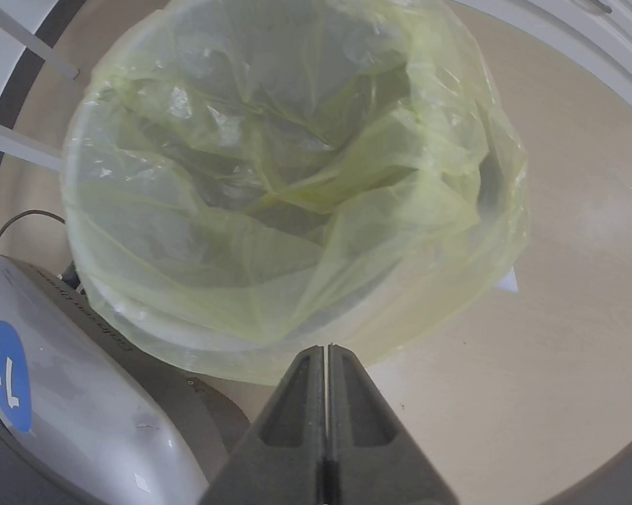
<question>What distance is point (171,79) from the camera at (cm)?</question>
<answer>About 14.2 centimeters</answer>
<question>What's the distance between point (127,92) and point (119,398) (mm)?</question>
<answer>About 213 millimeters</answer>
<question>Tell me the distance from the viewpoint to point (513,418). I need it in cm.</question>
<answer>About 33.1 centimeters</answer>
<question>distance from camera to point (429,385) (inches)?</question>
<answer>About 13.4 inches</answer>
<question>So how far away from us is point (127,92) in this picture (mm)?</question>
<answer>About 127 millimeters</answer>
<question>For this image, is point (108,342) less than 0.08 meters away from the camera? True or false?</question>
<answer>False</answer>
